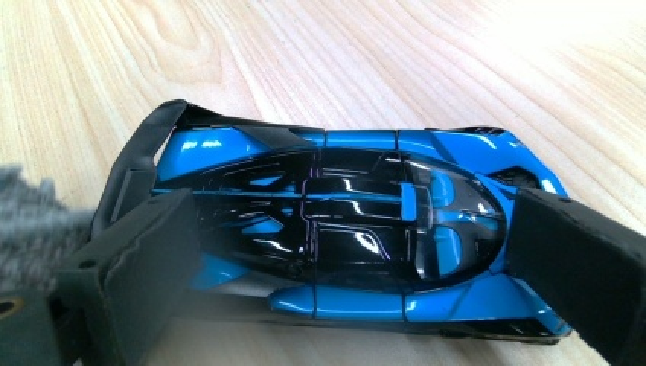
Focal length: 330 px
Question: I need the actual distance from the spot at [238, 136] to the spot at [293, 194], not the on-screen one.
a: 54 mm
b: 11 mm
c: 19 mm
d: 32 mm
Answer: d

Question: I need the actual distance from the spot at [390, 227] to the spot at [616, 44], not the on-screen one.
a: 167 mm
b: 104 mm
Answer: a

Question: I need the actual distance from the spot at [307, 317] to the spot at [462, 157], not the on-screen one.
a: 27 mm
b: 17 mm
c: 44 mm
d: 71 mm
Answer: d

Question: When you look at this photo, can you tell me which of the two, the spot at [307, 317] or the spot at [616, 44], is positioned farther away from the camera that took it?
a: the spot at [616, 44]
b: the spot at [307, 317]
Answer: a

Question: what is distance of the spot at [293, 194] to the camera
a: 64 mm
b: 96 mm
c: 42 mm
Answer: b

